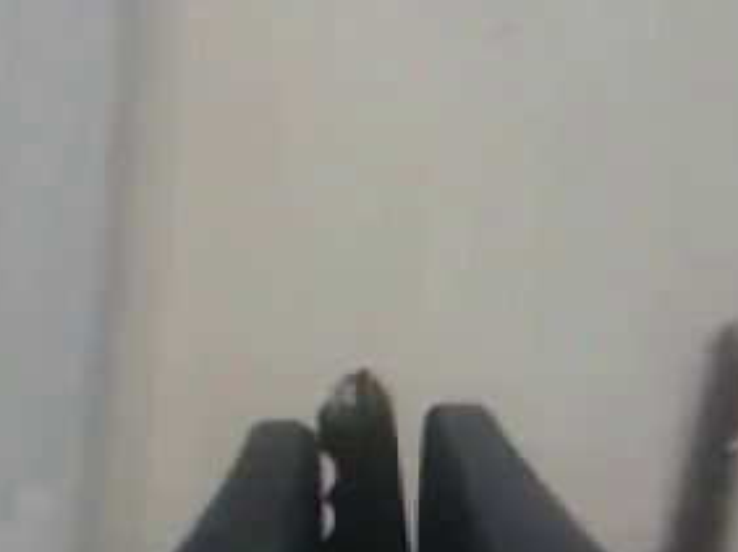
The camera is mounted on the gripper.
(1) what is distance of the spot at pixel (440,378) to the camera
Measure in inches. Roughly is fine.
Solution: 9
(2) Estimate depth: the spot at pixel (147,378). Measure in inches. Roughly is fine.
Solution: 10
(3) What depth does the camera see the spot at pixel (228,432) at? Measure in inches. Roughly is fine.
Solution: 10
(4) What's the z-distance of the spot at pixel (715,474) from the camera? Measure in inches. Roughly is fine.
Solution: 8
(5) How far back from the lens is the spot at pixel (650,105)? Measure in inches. Roughly is fine.
Solution: 9
(6) From where this photo was taken, how far away is the spot at pixel (535,51)? Measure in inches. Roughly is fine.
Solution: 10
(7) Say how far the spot at pixel (147,378) is from the spot at pixel (650,105). Measure in inches. Roughly is fine.
Solution: 4
(8) What depth would a depth sensor at the camera report for the spot at pixel (634,77)? Measure in inches. Roughly is fine.
Solution: 9
